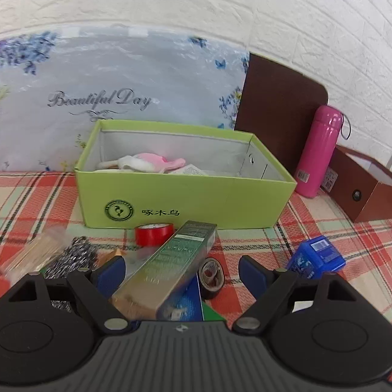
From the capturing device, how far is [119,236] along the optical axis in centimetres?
26.9

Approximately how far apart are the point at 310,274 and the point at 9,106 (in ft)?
1.739

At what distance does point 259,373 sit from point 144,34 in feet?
1.259

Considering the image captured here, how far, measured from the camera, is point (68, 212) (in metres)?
0.278

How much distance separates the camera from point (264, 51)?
0.344 m

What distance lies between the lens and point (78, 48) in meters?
0.255

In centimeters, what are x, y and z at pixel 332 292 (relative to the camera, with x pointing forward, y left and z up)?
(8.0, -6.2, -4.2)

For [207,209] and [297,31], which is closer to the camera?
[207,209]

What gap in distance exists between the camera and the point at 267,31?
32.0 centimetres

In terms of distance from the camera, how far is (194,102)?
0.357 m

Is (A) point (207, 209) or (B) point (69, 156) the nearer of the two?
(A) point (207, 209)

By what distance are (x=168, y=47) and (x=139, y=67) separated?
5.6cm

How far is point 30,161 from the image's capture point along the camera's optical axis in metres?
0.338

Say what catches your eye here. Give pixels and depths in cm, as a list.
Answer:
- long silver-green carton (172,265): 18.5 cm
- open lime-green box (185,193): 26.1 cm
- red tape roll (154,234): 24.2 cm
- floral bag (112,90): 31.3 cm
- black tape roll (212,274): 23.4 cm
- steel scrubber (76,256): 16.6 cm

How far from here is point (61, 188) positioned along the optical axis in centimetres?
31.6

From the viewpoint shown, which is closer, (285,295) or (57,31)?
(285,295)

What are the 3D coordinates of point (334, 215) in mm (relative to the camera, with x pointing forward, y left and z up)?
(413, -298, -39)

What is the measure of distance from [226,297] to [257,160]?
24.5 centimetres
